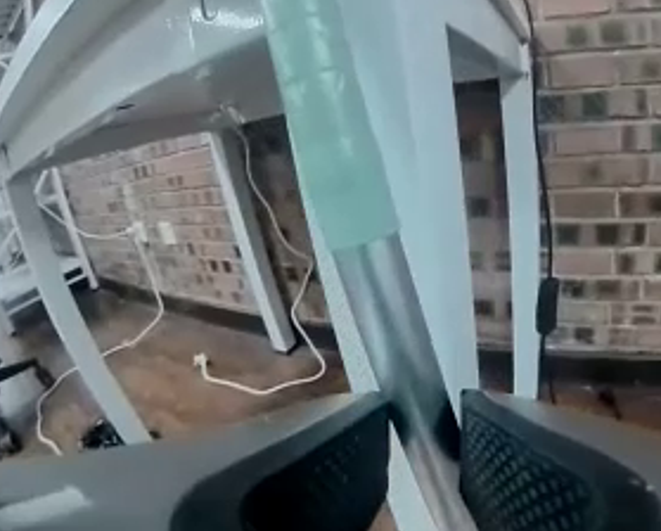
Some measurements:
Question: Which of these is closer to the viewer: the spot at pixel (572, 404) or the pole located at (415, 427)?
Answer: The nearer to the camera, of the spot at pixel (572, 404) and the pole located at (415, 427), is the pole located at (415, 427).

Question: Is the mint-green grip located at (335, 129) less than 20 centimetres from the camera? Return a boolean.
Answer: True

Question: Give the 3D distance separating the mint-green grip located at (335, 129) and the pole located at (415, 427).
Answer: Between the mint-green grip located at (335, 129) and the pole located at (415, 427), the distance is 9.3 centimetres.

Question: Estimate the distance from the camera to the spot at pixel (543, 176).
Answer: In this image, the depth of the spot at pixel (543, 176) is roughly 54.8 centimetres.

